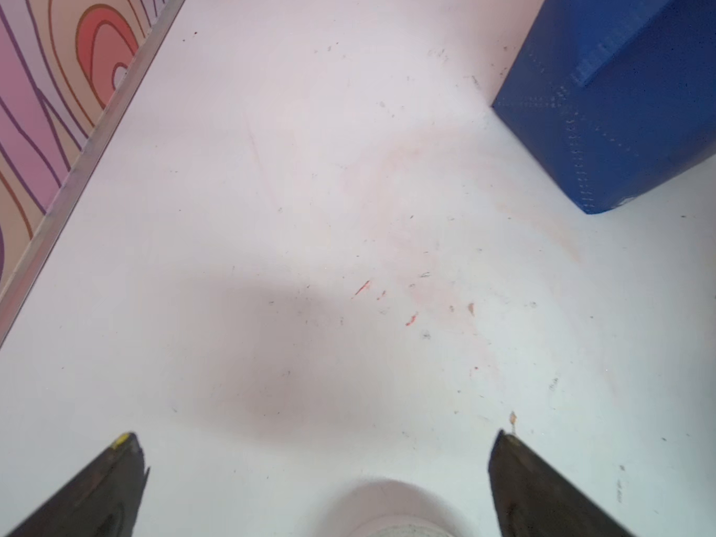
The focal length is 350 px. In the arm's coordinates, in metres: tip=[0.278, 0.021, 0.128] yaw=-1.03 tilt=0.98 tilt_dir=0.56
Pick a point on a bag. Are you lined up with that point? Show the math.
Bag: pixel (664, 59)
Where the gripper would land, going straight down: (317, 458)
Gap right in the picture ≈ 0.180 m
Gap up in the picture ≈ 0.165 m
Picture right, in the arm's axes = (cos(yaw), sin(yaw)) = (cos(-1.03), sin(-1.03)) = (0.515, -0.857)
Picture up, in the arm's axes = (-sin(yaw), cos(yaw)) = (0.857, 0.515)
Move = gap right * picture right + gap up * picture up = 0.180 * (0.515, -0.857) + 0.165 * (0.857, 0.515) = (0.234, -0.069) m
Goal = tip + move = (0.278, 0.021) + (0.234, -0.069) = (0.512, -0.048) m
Distance to move = sqrt(0.234^2 + (-0.069)^2) = 0.244 m
Lined up (within 0.02 m)? 0.244 >= 0.02, so no
